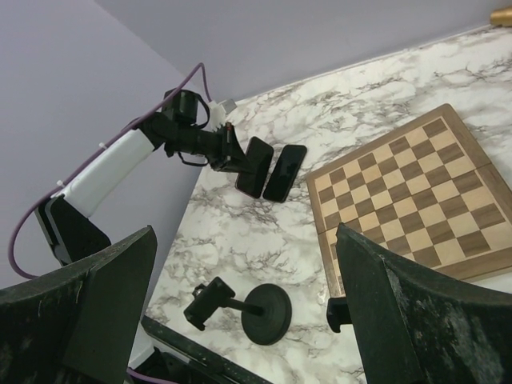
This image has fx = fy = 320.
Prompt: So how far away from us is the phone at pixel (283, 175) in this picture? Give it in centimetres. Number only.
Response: 73.2

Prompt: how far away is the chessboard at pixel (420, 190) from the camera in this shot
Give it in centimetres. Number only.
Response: 49.5

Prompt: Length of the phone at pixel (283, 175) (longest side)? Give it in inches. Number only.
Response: 5.8

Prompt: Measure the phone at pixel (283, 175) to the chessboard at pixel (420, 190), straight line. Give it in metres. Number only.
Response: 0.311

